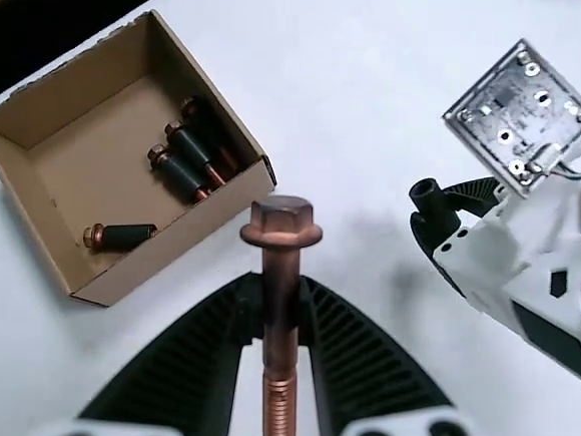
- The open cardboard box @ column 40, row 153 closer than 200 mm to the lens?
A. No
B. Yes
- A
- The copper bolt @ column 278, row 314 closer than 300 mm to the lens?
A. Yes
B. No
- A
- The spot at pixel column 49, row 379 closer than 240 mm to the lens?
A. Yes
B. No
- B
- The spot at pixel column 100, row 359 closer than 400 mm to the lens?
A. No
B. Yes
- B
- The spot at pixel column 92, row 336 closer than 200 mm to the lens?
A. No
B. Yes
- A
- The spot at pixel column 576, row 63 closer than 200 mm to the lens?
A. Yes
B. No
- B
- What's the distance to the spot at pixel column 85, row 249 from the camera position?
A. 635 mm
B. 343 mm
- B
